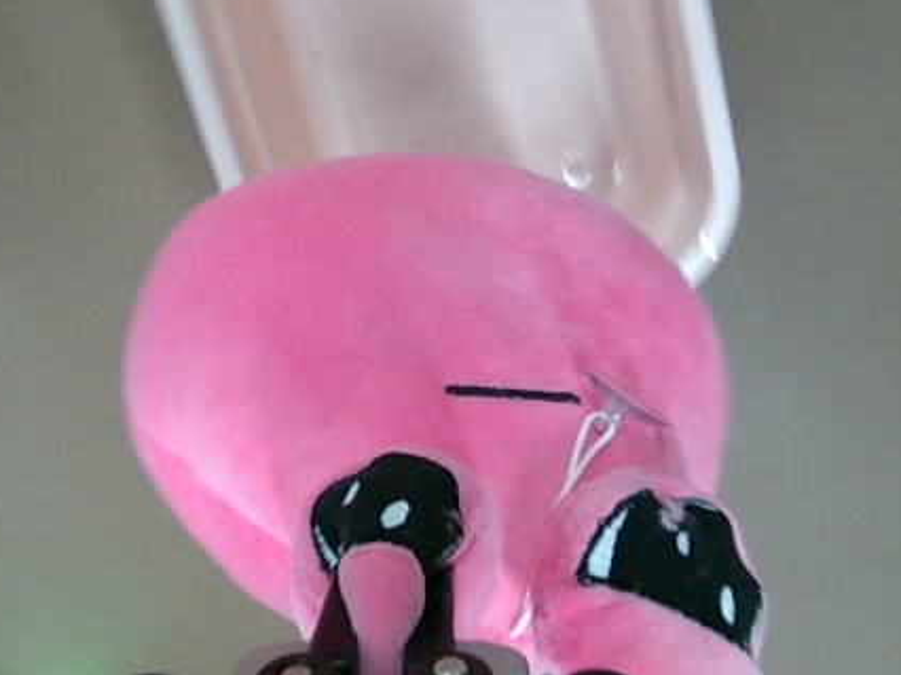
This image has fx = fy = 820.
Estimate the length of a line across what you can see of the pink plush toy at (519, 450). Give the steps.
True size ~ 14.8 cm
Edges: (181, 517), (726, 410)
Apparent size = sqrt((726 - 181)**2 + (517 - 410)**2) = 555 px
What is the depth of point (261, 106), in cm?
45.5
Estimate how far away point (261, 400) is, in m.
0.196
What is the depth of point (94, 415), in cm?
56.8
